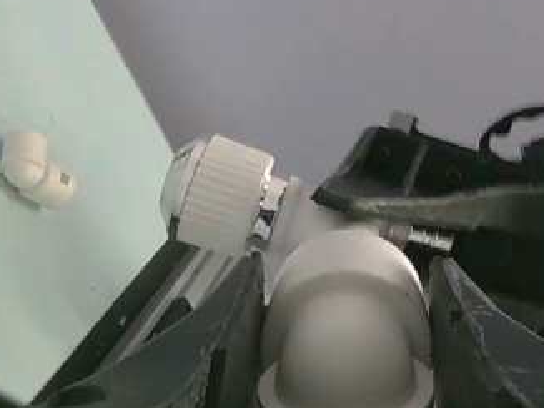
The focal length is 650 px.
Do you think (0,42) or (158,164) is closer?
(0,42)

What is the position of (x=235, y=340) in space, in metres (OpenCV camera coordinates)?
(-0.005, 0.021, 0.102)

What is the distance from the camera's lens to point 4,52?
616 mm

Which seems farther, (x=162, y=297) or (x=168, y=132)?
(x=168, y=132)

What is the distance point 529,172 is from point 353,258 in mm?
141

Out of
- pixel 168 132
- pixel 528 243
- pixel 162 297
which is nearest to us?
pixel 528 243

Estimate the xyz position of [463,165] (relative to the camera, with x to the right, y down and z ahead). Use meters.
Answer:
(0.075, -0.015, 0.246)

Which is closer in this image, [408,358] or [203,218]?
[408,358]

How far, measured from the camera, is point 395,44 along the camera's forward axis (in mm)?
758

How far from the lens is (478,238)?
0.249 meters

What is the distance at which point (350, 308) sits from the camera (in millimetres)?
124

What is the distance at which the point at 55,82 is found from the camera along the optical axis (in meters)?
0.667

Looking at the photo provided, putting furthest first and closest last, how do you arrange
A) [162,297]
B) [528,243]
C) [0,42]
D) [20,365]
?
[162,297] > [0,42] > [20,365] > [528,243]

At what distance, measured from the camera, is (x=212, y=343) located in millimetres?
96

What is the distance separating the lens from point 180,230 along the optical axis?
22.6 centimetres

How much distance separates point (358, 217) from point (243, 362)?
117 millimetres

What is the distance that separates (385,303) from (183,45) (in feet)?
2.426

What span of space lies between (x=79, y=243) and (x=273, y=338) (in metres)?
0.533

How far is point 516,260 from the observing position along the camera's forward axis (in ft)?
0.820

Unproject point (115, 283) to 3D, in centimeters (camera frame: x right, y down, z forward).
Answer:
(-15.1, 7.8, 66.3)

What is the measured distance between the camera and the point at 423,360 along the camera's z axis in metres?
0.128

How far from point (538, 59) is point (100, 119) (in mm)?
496

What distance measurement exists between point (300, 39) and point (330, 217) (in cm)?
59.8
